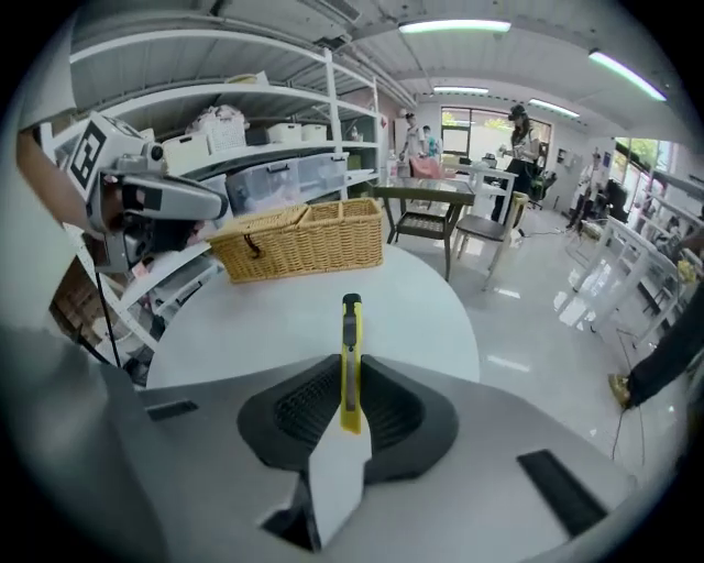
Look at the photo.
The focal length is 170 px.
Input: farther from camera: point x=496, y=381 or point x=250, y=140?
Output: That's point x=250, y=140.
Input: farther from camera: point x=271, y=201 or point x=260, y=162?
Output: That's point x=260, y=162.
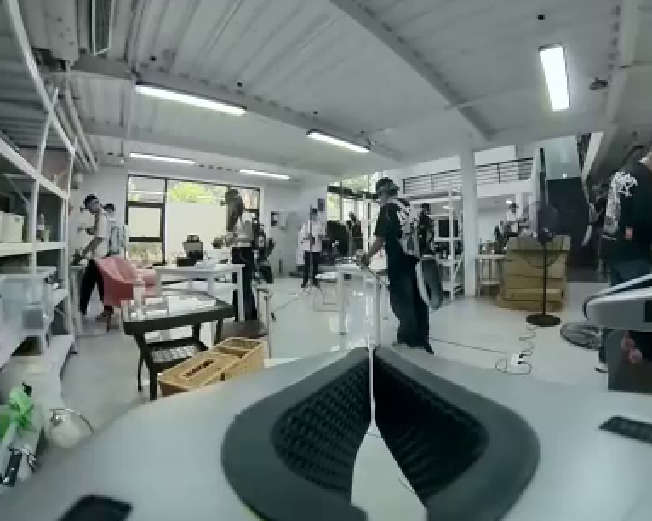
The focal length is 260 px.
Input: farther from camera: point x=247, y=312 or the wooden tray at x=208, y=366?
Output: That's point x=247, y=312.
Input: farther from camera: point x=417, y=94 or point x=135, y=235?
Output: That's point x=135, y=235.
